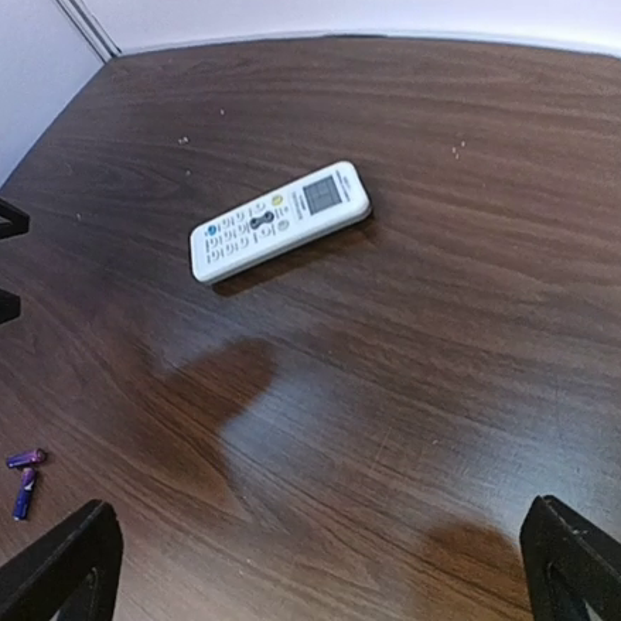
[request] Horizontally speaking, is the remote control between the battery at <20, 511> and the right edge of the image?
[reply] yes
[request] If a level laser beam moves downward across the image from its top, which of the remote control or the battery at <20, 511> does it cross first?
[reply] the remote control
[request] Trimming a strip off just one side edge, which side, left or right, would you crop to cut out the battery at <20, 511> but keep the remote control?
[reply] left
